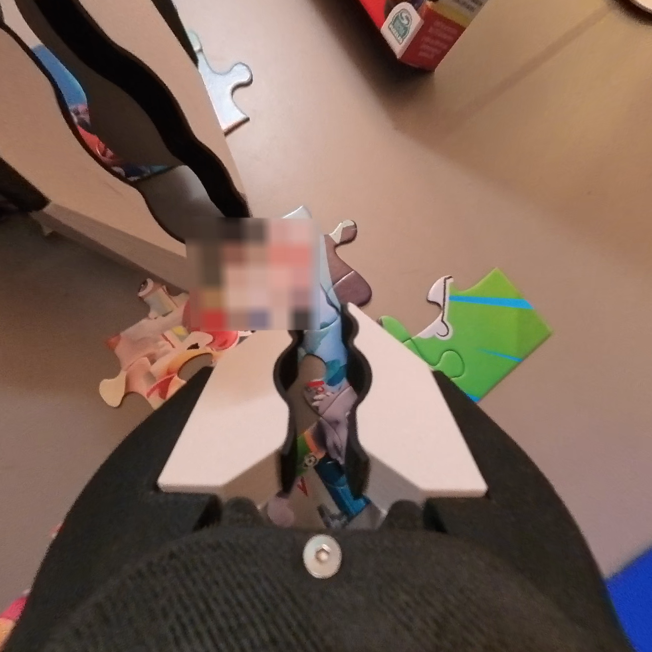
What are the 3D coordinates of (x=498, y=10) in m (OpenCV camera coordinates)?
(0.097, -0.176, 0.186)

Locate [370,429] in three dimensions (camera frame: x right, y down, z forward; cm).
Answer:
(1.0, 2.5, 7.5)

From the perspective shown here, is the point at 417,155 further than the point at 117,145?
Yes

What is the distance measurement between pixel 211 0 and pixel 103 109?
0.340 ft

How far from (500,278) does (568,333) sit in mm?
44

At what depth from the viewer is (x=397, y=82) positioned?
177 millimetres

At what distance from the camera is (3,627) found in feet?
0.435

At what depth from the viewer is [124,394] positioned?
14.8 cm

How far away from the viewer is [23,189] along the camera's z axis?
8.3 cm

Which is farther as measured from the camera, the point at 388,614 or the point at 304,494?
the point at 304,494

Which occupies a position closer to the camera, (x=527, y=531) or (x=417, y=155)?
(x=527, y=531)

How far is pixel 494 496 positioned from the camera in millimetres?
62

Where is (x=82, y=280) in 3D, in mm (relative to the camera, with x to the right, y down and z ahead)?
(-116, -21, 154)

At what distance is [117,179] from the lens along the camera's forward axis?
99mm

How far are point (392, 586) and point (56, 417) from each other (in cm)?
16.6

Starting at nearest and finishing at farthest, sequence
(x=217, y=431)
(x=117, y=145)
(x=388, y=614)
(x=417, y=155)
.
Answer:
1. (x=388, y=614)
2. (x=217, y=431)
3. (x=117, y=145)
4. (x=417, y=155)

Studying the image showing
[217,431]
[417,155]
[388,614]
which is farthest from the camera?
[417,155]

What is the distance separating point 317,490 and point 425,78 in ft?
0.725

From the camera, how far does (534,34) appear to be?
18.6cm

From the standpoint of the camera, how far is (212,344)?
0.504 feet

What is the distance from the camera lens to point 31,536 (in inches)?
5.43

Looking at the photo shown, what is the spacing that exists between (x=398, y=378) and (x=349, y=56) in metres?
0.182
